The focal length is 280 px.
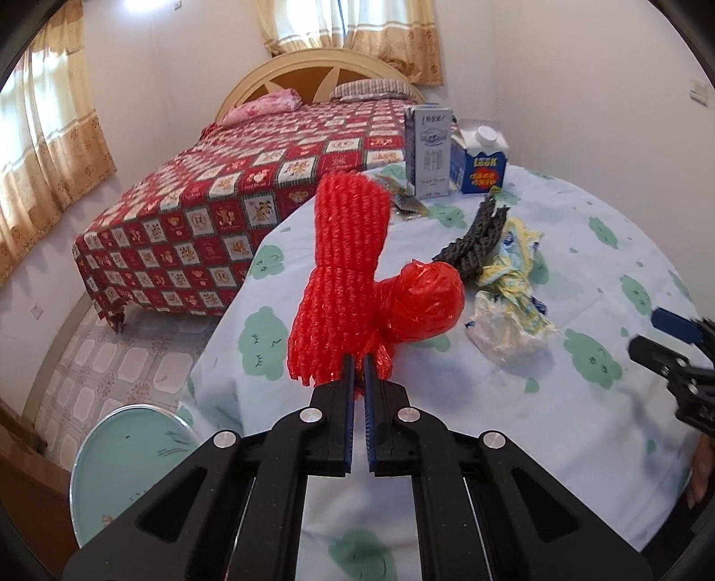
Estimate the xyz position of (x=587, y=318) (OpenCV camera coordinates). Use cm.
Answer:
(21.4, 2.3, 19.1)

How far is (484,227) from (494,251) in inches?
1.35

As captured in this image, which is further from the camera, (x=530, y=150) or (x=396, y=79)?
(x=396, y=79)

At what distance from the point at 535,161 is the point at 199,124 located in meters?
3.05

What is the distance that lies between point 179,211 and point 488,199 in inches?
28.66

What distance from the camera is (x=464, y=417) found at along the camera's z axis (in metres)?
0.15

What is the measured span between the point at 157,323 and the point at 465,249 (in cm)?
142.6

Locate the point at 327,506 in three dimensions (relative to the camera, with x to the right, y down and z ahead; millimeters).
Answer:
(-17, 115, 117)

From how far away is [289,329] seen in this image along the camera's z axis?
21.3 cm

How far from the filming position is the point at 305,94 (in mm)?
1951

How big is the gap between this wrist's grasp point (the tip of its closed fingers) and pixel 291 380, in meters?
0.07

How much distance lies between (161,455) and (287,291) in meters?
0.25

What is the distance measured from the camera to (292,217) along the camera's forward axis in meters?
0.35

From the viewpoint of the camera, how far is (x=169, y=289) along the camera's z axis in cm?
83.9

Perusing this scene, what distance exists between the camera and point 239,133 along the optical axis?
1347mm

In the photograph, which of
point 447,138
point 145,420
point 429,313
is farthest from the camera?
point 447,138

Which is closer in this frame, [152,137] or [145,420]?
[145,420]

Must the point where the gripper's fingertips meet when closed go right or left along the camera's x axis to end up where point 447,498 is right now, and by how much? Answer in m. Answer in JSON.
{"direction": "right", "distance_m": 0.019}

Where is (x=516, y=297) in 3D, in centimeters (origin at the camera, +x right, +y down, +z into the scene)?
(11.9, 0.3, 18.3)

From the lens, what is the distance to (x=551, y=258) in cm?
25.3

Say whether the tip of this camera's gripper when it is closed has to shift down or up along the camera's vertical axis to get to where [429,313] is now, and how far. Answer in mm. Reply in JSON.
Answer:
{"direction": "up", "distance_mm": 26}

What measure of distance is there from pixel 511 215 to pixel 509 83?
2188 mm

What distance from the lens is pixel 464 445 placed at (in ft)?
0.22

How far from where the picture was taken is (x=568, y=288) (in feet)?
0.72

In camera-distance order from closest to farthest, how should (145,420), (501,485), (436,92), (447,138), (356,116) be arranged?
(501,485) → (145,420) → (447,138) → (356,116) → (436,92)

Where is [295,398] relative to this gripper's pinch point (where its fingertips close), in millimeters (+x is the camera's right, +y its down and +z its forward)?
(-41, 34, 38)

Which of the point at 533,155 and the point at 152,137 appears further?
the point at 152,137
